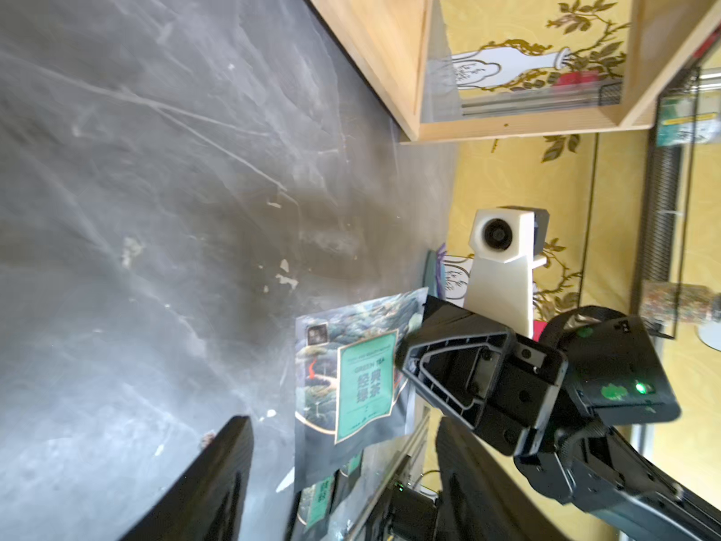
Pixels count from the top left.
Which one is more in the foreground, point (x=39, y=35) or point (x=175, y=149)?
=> Point (x=39, y=35)
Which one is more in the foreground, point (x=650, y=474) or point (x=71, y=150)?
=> Point (x=71, y=150)
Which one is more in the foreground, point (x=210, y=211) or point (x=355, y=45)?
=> Point (x=210, y=211)
